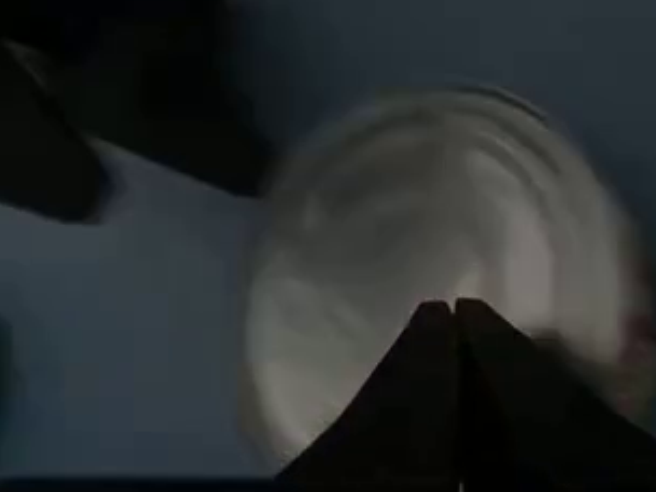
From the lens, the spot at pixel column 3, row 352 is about 29 cm away.
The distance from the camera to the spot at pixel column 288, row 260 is 15 cm.
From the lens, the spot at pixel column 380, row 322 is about 14 cm away.
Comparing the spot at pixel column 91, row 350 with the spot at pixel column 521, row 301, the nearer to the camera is the spot at pixel column 521, row 301.
